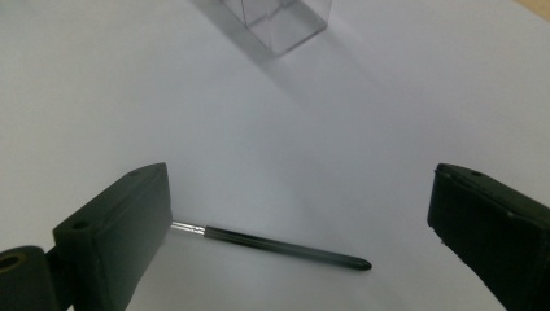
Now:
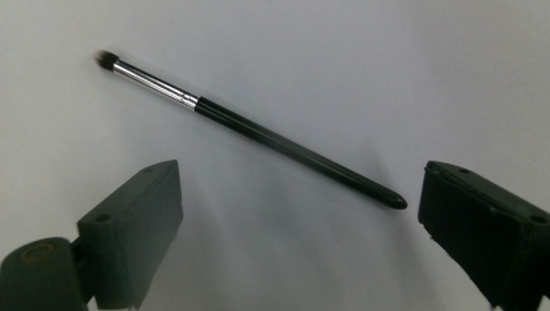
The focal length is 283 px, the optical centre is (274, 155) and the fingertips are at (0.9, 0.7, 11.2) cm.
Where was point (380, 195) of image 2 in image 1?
[348, 262]
